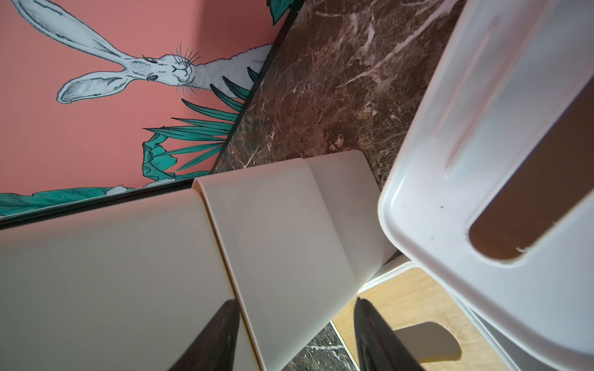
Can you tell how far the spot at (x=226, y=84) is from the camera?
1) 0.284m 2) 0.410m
2)
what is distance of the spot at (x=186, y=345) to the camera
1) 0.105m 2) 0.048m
1)
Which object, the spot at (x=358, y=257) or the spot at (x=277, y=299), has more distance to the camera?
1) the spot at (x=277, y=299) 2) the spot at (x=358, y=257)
2)
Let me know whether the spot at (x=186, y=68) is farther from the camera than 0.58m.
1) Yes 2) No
2)
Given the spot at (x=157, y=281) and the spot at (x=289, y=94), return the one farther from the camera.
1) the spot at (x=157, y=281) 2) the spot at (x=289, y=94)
2)
